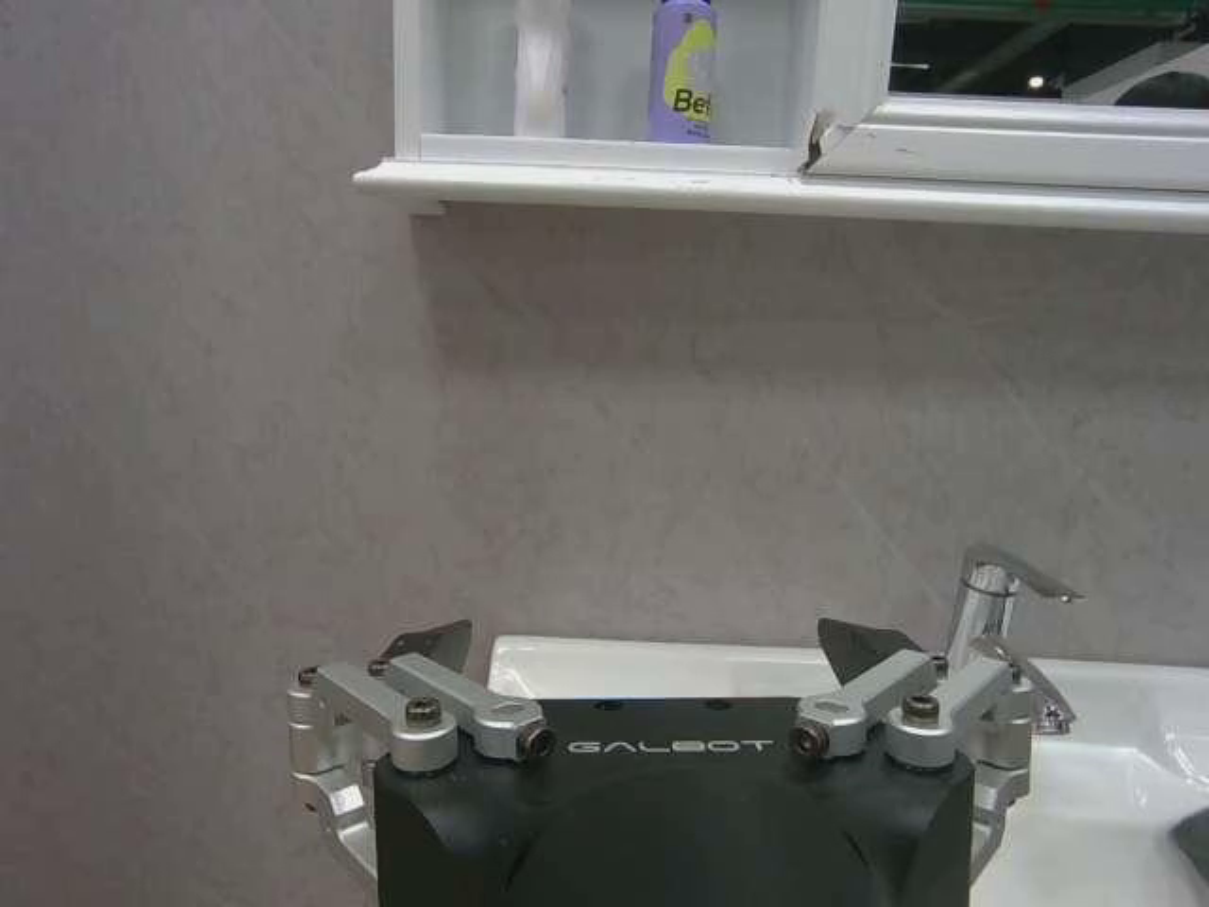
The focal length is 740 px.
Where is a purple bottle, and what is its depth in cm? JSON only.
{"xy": [684, 74], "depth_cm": 49.2}
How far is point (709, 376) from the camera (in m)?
0.618
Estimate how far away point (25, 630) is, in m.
0.687
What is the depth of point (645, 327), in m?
0.610
